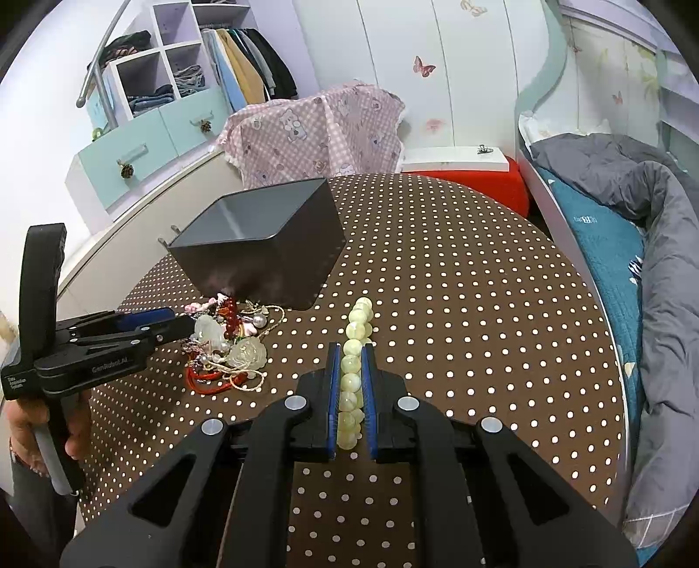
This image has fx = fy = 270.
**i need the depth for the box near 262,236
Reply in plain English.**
The box near 262,236 lies at roughly 167 mm from the camera.

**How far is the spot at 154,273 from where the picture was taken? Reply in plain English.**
As far as I can tell, the spot at 154,273 is 343 mm from the camera.

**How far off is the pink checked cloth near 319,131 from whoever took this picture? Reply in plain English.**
From the lens, the pink checked cloth near 319,131 is about 822 mm away.

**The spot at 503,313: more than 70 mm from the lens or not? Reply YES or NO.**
YES.

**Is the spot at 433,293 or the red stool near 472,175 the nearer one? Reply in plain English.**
Between the spot at 433,293 and the red stool near 472,175, the one closer to the camera is the spot at 433,293.

